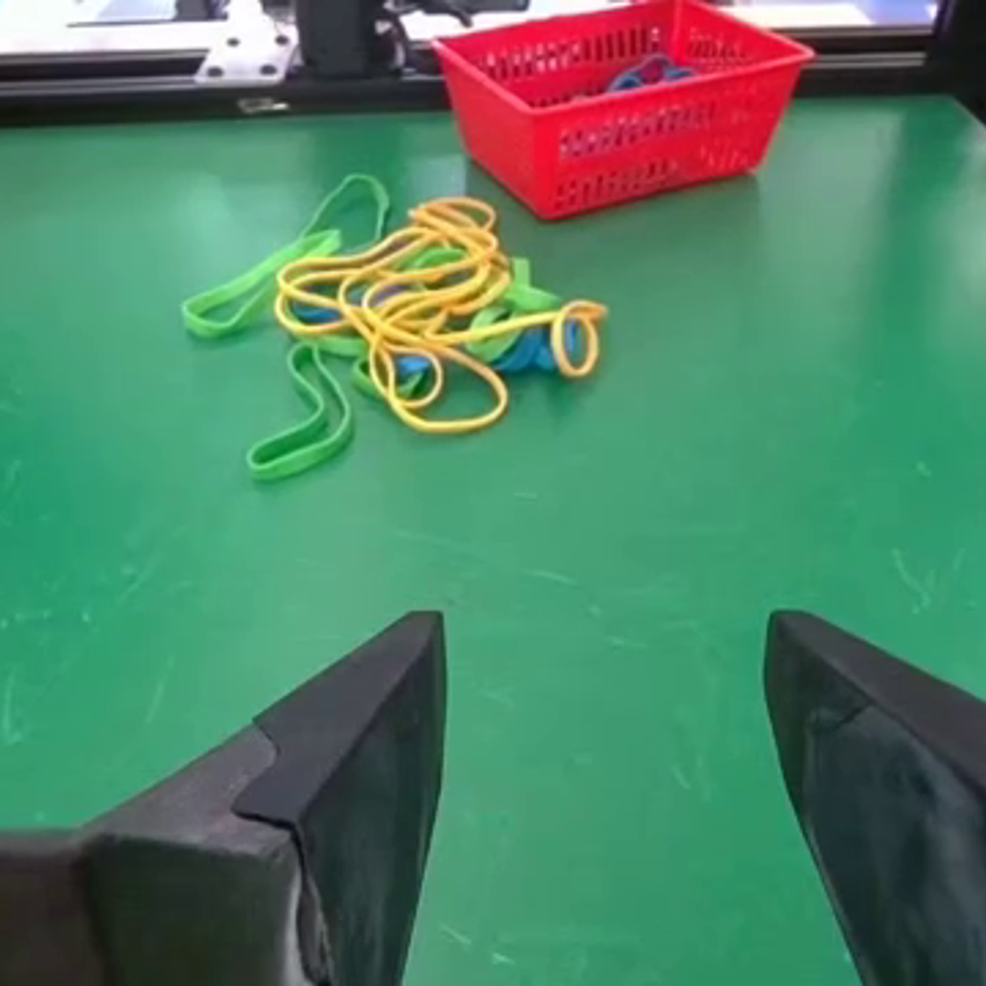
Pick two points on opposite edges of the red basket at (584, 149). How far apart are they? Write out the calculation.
Actual size: about 16.0 cm
Edges: (463, 135), (801, 68)
Size in the image = sqrt((801 - 463)^2 + (135 - 68)^2) = 345 px
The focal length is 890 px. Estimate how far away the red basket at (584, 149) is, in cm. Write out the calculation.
Distance = focal length * actual size / size in the image = 890 * 16.0 / 345 = 41.3 cm
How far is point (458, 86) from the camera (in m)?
0.422
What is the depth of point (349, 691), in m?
0.082
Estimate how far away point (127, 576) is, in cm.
25.7
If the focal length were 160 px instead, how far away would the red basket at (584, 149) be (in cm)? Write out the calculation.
Distance = focal length * actual size / size in the image = 160 * 16.0 / 345 = 7.4 cm
